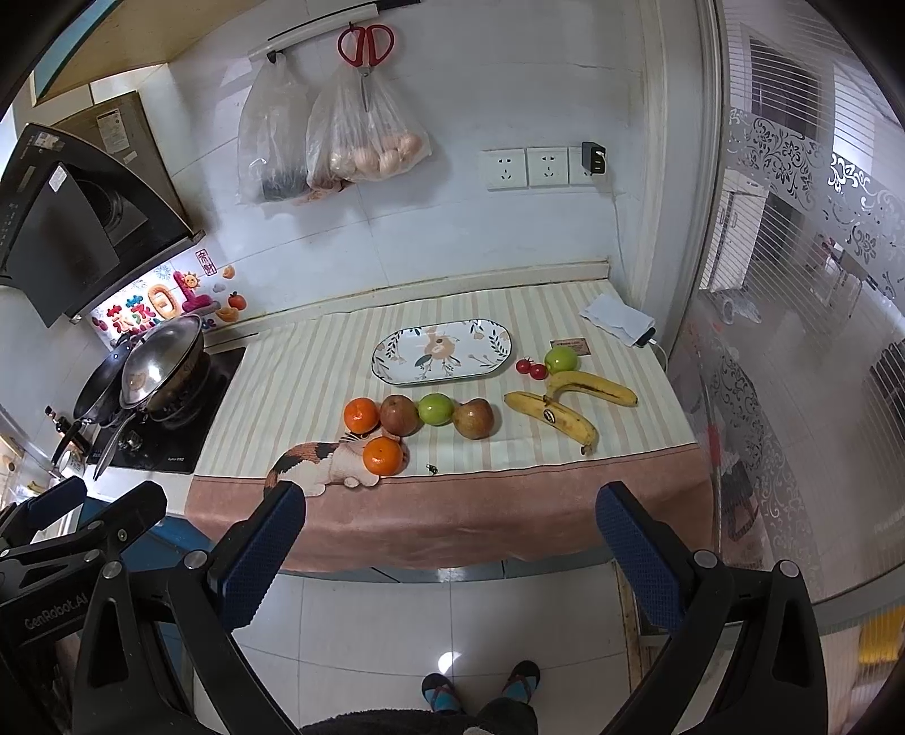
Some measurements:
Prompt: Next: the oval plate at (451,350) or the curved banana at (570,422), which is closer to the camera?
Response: The curved banana

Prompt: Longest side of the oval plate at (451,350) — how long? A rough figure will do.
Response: 28cm

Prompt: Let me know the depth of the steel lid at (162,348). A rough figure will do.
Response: 64cm

